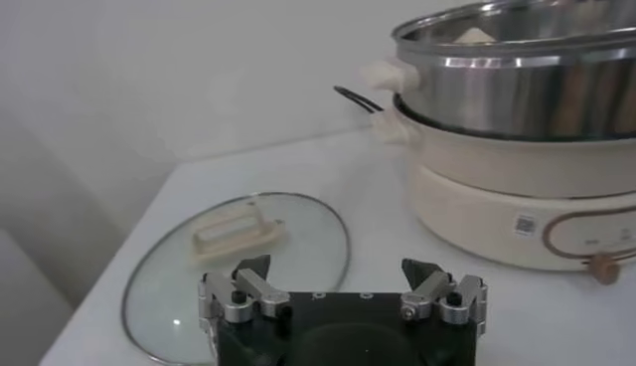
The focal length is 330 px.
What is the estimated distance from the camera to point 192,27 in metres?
0.571

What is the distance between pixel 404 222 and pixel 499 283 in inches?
5.15

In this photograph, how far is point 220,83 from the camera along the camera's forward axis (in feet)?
2.042

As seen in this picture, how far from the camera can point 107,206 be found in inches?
29.01

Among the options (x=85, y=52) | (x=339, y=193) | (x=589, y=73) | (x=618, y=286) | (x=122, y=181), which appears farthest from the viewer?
(x=122, y=181)

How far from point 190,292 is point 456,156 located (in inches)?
12.36

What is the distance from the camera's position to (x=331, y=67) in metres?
0.622

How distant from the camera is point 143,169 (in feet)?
2.292

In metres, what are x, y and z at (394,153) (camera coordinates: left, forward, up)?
(-0.131, 0.579, 0.055)

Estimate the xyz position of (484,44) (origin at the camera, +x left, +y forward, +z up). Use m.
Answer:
(-0.120, 0.236, 0.102)

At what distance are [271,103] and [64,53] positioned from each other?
1.227 feet

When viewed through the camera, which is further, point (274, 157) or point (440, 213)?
point (274, 157)

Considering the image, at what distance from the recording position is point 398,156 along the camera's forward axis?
56.9 centimetres

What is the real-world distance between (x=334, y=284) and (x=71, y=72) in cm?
61.6

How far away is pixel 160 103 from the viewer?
2.078ft

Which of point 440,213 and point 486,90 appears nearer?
point 486,90

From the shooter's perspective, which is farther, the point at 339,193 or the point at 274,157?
the point at 274,157

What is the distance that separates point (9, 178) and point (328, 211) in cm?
70.7

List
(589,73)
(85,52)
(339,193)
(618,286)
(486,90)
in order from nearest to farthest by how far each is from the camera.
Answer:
(589,73), (486,90), (618,286), (339,193), (85,52)

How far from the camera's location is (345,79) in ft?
2.086

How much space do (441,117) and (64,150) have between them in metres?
0.735

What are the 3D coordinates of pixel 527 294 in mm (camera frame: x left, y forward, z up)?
(-193, 302, -102)

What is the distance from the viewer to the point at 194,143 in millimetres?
680
